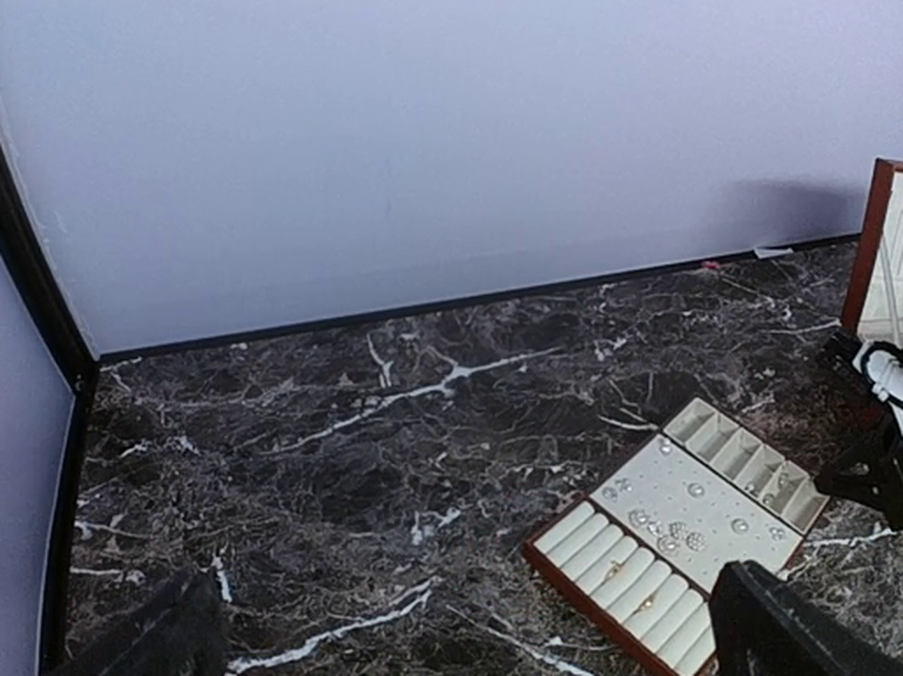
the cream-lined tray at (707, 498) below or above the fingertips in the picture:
above
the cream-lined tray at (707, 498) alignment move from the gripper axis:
7.4 inches right, 8.9 inches down
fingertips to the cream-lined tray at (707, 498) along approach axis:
10.0 inches
